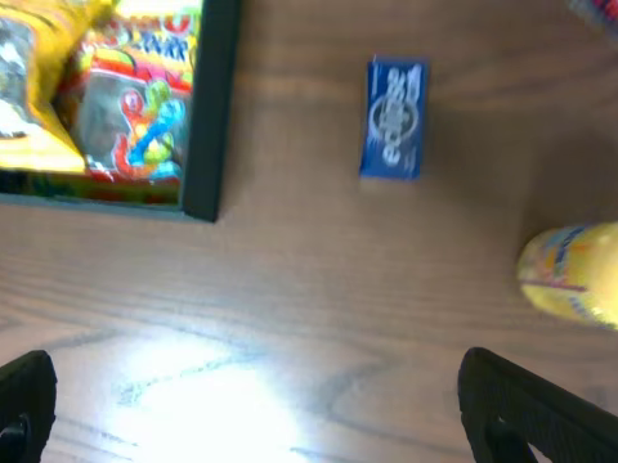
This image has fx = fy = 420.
> To pick up the blue snack packet at <397, 77>, how wide is it across (inches)? Format: JSON
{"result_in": 1.4}
> What is the real-world size of the blue snack packet at <397, 77> at its longest (inches)? Format: JSON
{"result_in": 3.0}
> What's the z-distance of the blue snack packet at <397, 77> from the camera (inches)? Format: JSON
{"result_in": 10.7}
